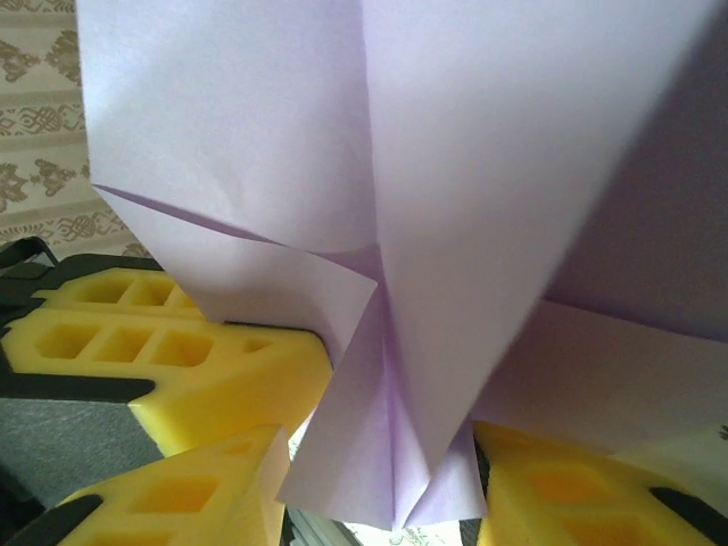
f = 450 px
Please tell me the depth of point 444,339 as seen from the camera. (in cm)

Its depth is about 7.6 centimeters.

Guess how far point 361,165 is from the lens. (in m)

I'd estimate 0.078 meters.

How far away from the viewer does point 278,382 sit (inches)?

Maybe 3.7 inches.

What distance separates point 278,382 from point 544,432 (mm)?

approx 56 millimeters

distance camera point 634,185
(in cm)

Roughly 6.5 centimeters.

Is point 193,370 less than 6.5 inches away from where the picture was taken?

Yes.

